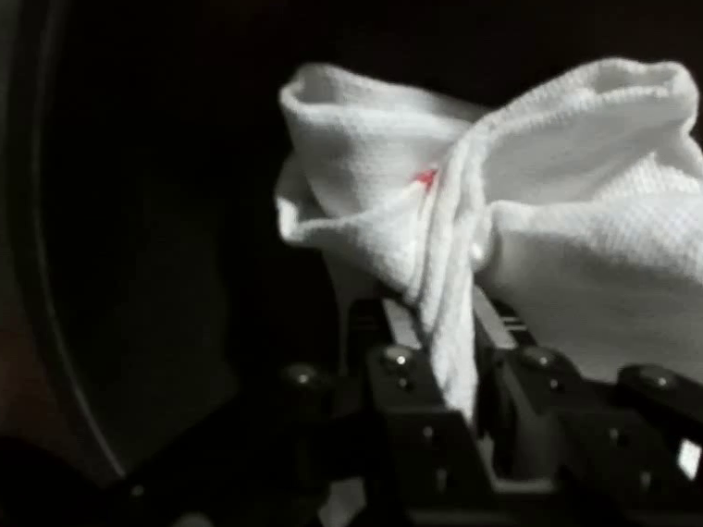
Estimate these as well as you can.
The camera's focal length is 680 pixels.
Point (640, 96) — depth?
approximately 14.9 cm
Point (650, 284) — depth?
approximately 15.7 cm
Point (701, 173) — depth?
approximately 16.2 cm
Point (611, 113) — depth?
approximately 15.1 cm
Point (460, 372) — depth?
approximately 14.4 cm
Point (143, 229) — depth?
approximately 16.9 cm
